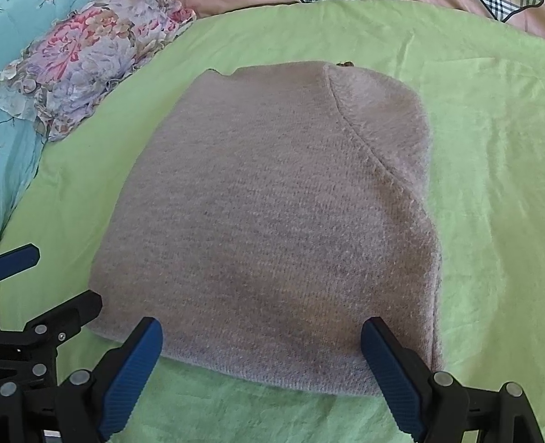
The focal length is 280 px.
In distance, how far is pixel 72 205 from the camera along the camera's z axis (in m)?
0.29

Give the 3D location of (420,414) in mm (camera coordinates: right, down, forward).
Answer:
(43, 53, 59)

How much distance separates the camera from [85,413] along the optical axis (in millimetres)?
49

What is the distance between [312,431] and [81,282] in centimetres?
23.2

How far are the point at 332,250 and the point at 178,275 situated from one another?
0.09 m

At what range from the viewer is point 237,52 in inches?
15.35

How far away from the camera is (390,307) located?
0.396 feet

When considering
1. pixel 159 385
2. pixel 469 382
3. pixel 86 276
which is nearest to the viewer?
pixel 469 382

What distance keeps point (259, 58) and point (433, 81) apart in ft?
0.79

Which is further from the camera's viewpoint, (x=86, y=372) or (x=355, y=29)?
(x=355, y=29)

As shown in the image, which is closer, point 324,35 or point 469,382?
point 469,382

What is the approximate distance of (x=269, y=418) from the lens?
13.4 centimetres

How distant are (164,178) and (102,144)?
0.26 m

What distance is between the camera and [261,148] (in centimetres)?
18.4

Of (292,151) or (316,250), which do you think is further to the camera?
(292,151)

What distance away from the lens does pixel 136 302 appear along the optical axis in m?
0.15

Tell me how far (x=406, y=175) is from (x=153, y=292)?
0.535 feet

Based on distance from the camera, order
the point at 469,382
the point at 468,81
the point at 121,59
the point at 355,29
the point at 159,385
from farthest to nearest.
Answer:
1. the point at 121,59
2. the point at 355,29
3. the point at 468,81
4. the point at 159,385
5. the point at 469,382

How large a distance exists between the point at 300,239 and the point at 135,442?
0.18 metres

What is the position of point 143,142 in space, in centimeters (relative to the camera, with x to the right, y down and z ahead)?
(-16.0, -10.2, 32.3)

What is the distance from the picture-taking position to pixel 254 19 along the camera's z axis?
0.44 m

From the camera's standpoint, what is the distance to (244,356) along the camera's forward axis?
126 millimetres

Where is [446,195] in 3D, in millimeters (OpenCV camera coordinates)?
(140, -24, 199)
